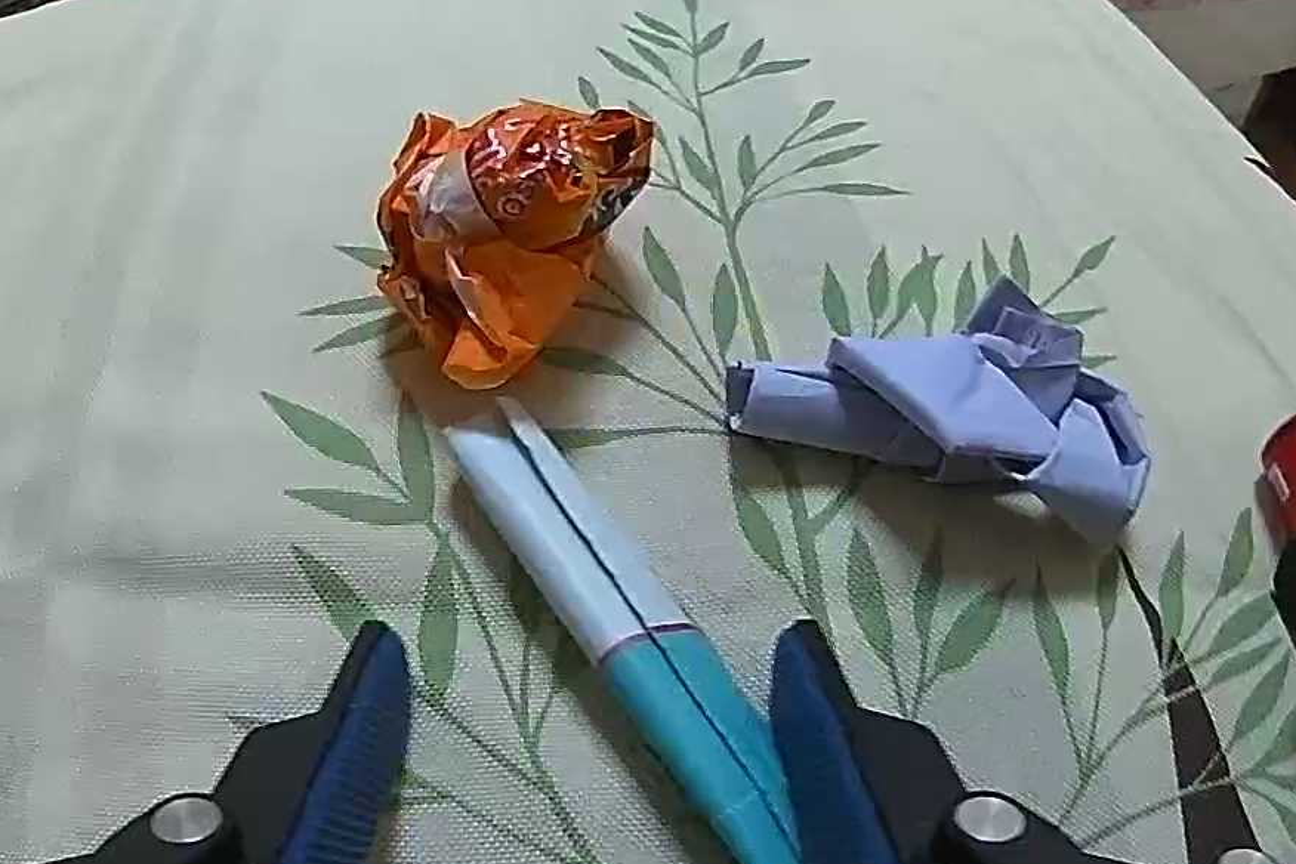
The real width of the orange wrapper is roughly 38 mm.
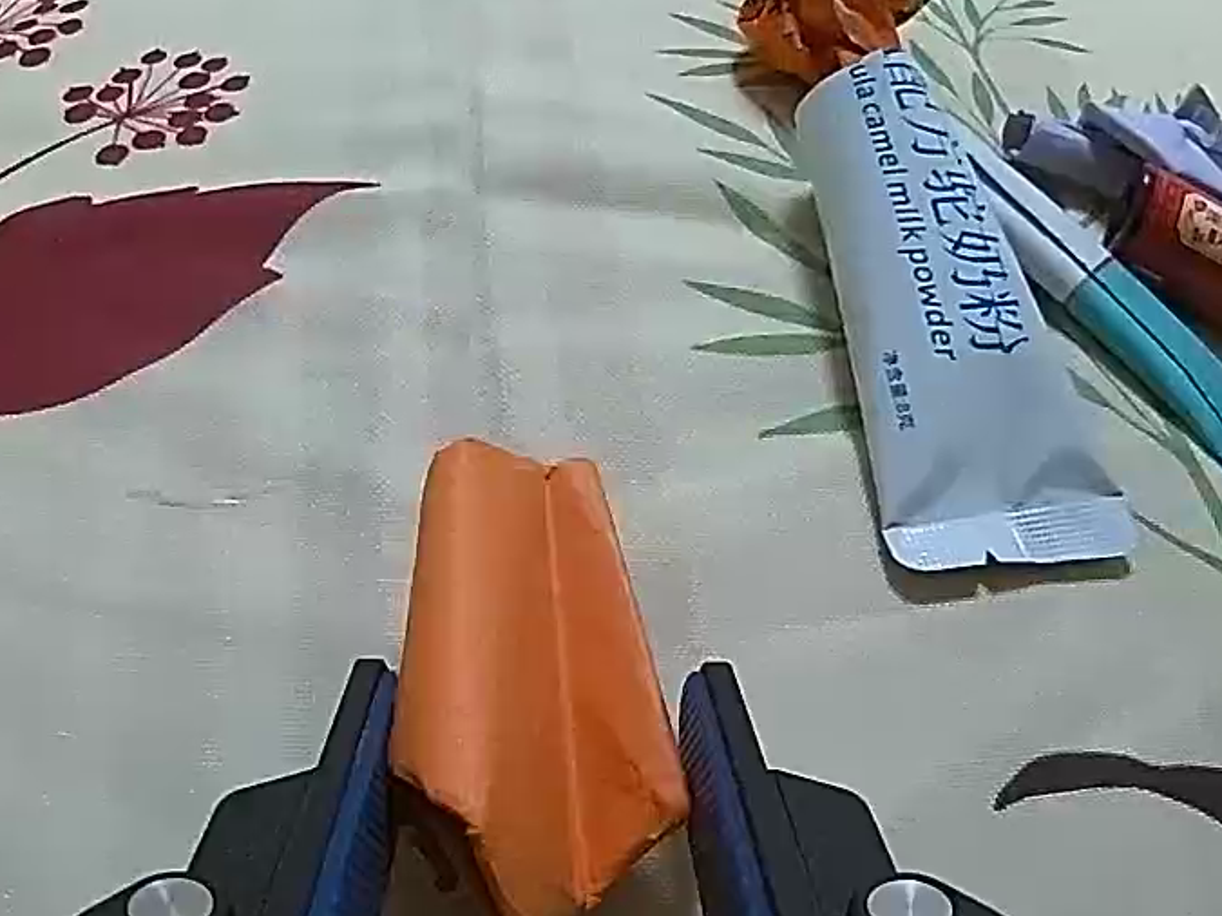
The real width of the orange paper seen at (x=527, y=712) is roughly 27 mm.
